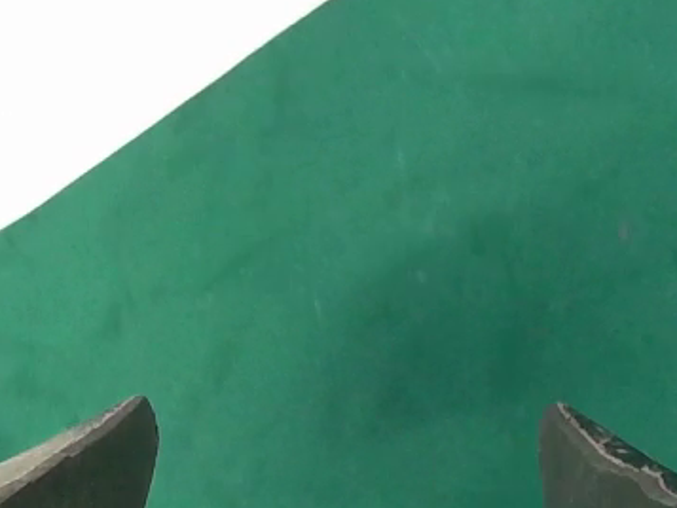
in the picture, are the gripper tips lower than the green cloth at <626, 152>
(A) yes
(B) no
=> (A) yes
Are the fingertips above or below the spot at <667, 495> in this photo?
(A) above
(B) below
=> (A) above
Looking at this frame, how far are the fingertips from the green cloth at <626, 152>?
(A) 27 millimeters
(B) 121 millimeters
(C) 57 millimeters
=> (B) 121 millimeters
